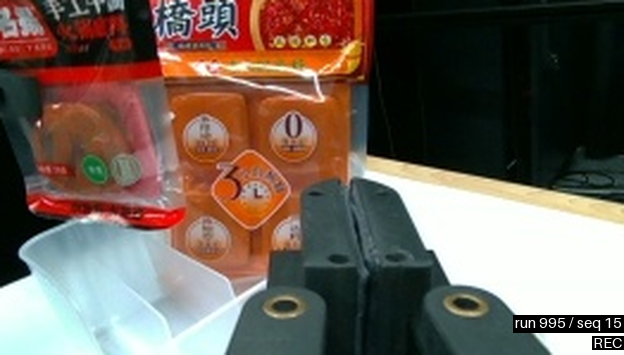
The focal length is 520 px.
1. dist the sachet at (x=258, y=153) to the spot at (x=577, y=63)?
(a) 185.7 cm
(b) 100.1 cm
a
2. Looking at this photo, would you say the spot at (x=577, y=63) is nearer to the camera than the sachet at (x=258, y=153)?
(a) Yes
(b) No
b
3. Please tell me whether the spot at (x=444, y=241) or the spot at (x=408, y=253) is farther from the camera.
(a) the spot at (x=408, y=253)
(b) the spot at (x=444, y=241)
b
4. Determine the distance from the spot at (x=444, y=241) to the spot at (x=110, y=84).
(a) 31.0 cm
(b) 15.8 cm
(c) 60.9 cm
a
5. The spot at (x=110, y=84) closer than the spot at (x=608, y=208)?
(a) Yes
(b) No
a
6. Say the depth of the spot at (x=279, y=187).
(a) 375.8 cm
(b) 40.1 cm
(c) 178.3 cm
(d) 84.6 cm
b
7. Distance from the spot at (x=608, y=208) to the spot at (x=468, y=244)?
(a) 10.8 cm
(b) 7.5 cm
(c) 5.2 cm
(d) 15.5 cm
d
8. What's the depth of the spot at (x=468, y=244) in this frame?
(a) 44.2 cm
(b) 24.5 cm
a
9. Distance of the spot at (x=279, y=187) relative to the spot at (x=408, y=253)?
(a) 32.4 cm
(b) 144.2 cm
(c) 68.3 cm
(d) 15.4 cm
a
